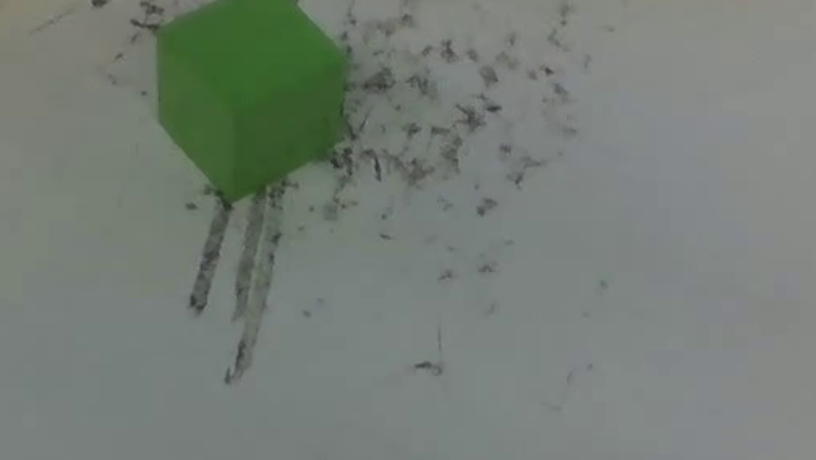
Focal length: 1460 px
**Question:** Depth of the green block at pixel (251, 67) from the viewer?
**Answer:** 35.1 cm

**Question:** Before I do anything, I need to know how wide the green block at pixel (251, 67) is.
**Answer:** 4.8 cm

